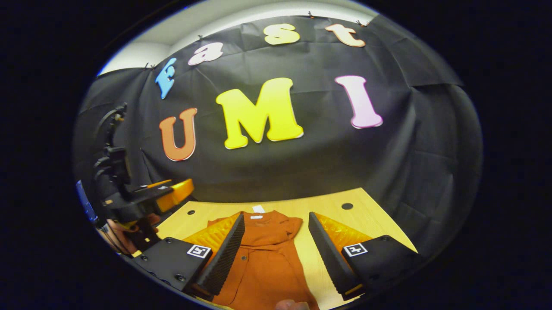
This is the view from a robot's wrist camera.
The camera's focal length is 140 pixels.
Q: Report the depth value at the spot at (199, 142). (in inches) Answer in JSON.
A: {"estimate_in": 25.1}
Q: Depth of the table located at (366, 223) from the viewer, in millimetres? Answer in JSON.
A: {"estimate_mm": 400}
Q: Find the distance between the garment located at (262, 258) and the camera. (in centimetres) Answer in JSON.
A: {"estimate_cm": 33.2}
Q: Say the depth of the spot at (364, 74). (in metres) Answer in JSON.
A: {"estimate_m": 0.492}
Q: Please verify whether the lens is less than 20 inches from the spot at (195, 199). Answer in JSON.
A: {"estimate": false}
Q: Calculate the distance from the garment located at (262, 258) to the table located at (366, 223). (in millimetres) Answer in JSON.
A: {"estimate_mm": 407}
